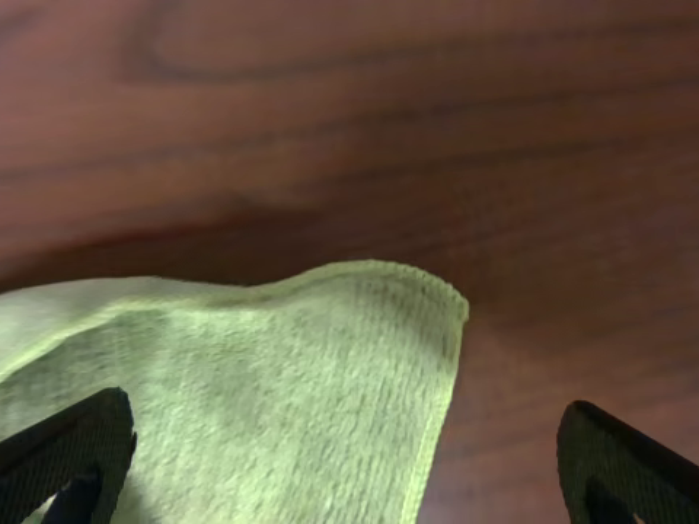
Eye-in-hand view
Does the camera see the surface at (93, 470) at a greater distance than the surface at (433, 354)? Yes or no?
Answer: No.
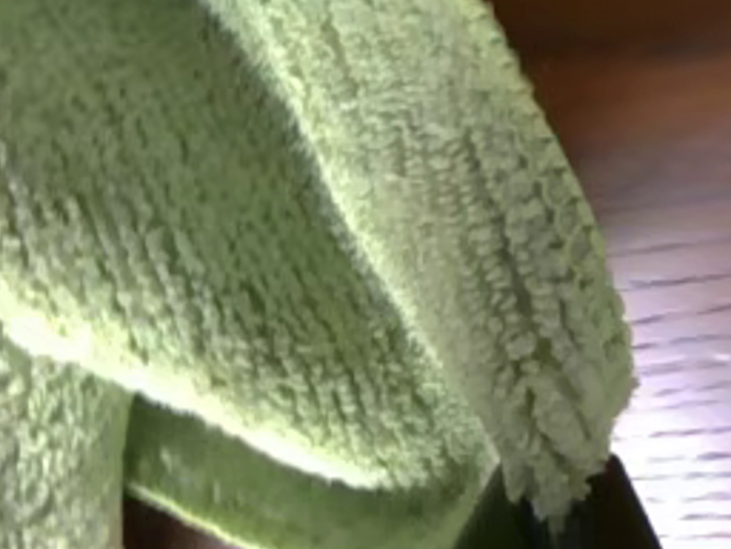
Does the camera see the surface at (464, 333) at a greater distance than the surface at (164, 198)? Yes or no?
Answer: No.
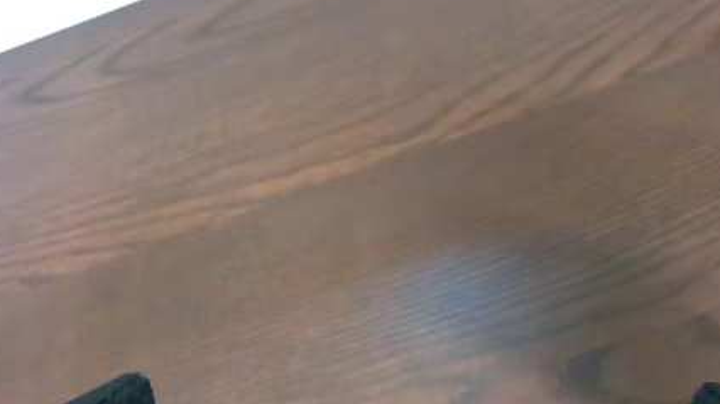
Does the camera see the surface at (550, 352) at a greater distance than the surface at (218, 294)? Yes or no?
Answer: No.
